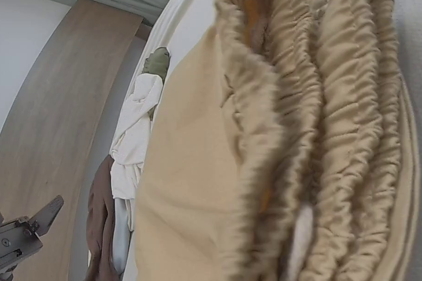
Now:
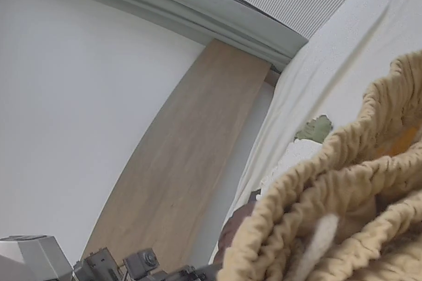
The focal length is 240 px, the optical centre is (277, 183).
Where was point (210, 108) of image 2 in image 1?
[76, 71]
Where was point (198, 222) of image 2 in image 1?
[76, 194]
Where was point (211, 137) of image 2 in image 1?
[80, 101]
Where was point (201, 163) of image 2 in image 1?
[71, 131]
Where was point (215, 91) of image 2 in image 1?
[81, 53]
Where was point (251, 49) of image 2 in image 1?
[120, 4]
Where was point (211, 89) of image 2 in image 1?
[77, 51]
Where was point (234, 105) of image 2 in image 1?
[102, 64]
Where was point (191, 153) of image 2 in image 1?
[59, 122]
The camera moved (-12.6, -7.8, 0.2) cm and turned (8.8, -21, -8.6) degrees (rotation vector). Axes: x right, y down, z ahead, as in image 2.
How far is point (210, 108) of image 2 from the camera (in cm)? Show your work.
In image 1: (76, 71)
Lens distortion: too large to triangulate
Estimated depth: about 112.6 cm
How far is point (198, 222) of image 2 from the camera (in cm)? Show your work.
In image 1: (76, 194)
Lens distortion: too large to triangulate
Estimated depth: about 95.8 cm
